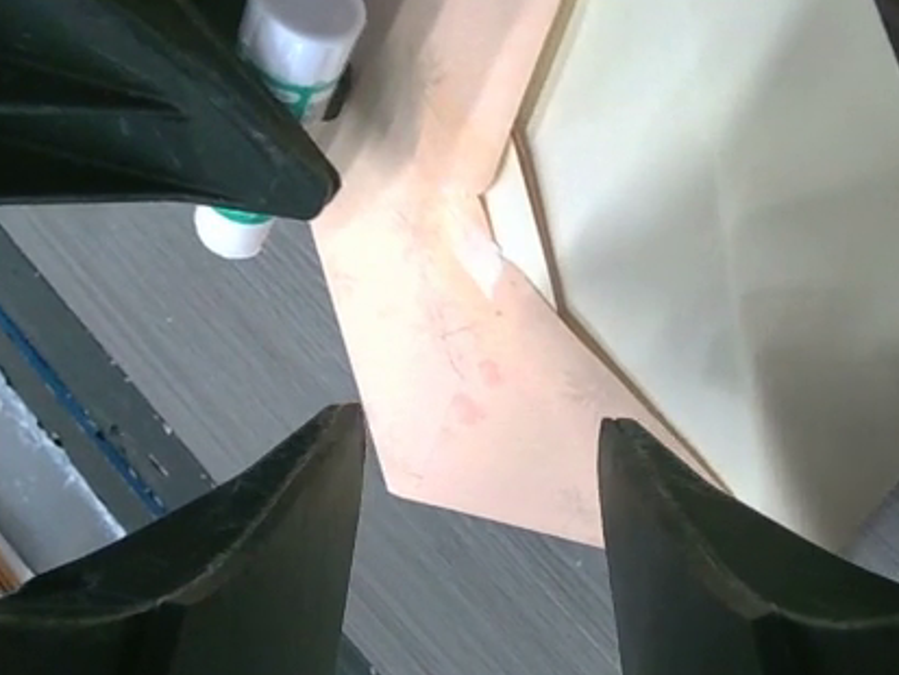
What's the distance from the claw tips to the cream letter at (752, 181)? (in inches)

2.5

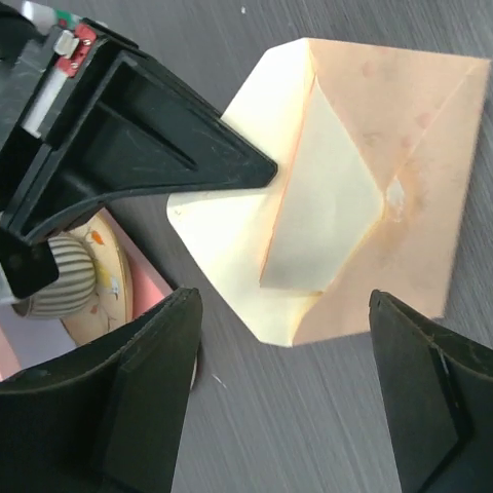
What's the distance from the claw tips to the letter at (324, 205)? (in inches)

2.7

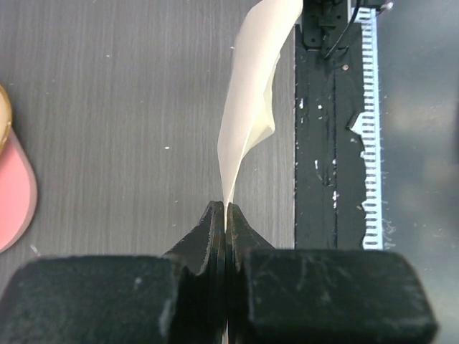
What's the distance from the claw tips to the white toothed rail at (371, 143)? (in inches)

13.8

